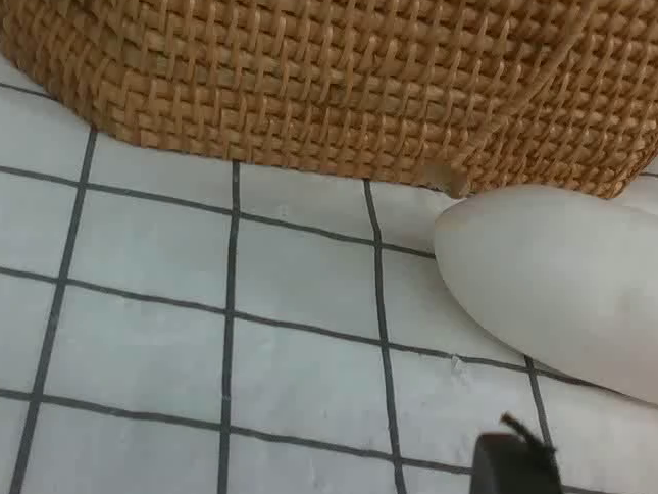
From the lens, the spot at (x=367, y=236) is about 30.5 cm away.
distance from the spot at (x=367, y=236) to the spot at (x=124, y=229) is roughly 8.1 cm
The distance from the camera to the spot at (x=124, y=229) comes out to 26.9 cm.
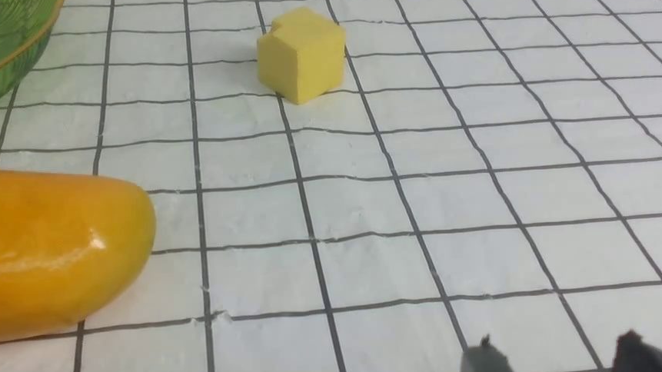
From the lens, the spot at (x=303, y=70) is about 39.3 cm away.
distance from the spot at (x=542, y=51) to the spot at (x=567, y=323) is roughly 23.5 cm
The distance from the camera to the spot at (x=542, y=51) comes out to 47.2 cm.
